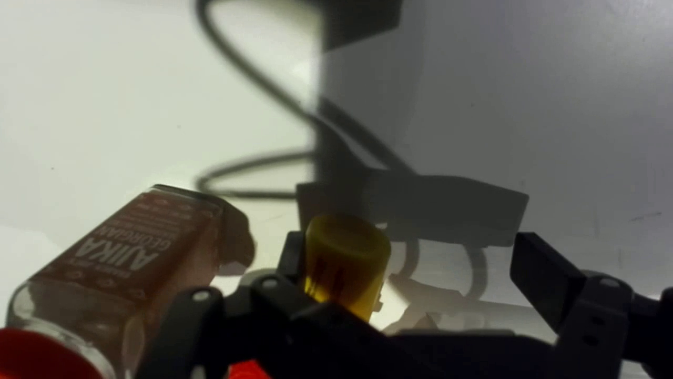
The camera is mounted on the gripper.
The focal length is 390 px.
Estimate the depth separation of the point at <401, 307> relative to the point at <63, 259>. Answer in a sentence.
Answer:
Along the optical axis, the point at <401, 307> lies beyond the point at <63, 259> by 6.8 cm.
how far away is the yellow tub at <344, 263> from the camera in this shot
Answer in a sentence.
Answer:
The range from the camera to the yellow tub at <344, 263> is 15.8 cm.
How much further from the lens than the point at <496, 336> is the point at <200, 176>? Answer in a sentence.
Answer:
Compared with the point at <496, 336>, the point at <200, 176> is farther from the lens by 9.4 cm.
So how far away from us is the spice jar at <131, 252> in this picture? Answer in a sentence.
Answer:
Seen from the camera, the spice jar at <131, 252> lies at a depth of 15.5 cm.
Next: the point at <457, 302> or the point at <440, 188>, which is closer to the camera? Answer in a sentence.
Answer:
In the depth comparison of the point at <457, 302> and the point at <440, 188>, the closer one is the point at <440, 188>.
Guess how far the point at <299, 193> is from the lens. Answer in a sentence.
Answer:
The z-distance from the camera to the point at <299, 193> is 18.7 cm.
